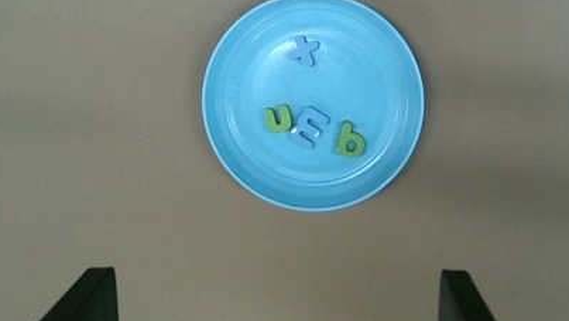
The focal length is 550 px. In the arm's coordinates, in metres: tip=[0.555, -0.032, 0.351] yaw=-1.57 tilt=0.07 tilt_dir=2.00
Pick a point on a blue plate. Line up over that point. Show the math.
Blue plate: at (312, 98)
Spot straight below the gripper: (325, 116)
Gap right in the image ≈ -0.011 m
Gap up in the image ≈ 0.017 m
Image right, in the arm's axes = (cos(yaw), sin(yaw)) = (cos(-1.57), sin(-1.57)) = (0.001, -1.000)
Image up, in the arm's axes = (-sin(yaw), cos(yaw)) = (1.000, 0.001)
Move = gap right × image right + gap up × image up = -0.011 × (0.001, -1.000) + 0.017 × (1.000, 0.001) = (0.017, 0.011) m
Goal = tip + move = (0.555, -0.032) + (0.017, 0.011) = (0.572, -0.021) m
Length of the move = √(0.017² + 0.011²) = 0.02025 m
Lined up already (within 0.02 m)? 0.02025 ≥ 0.02, so no
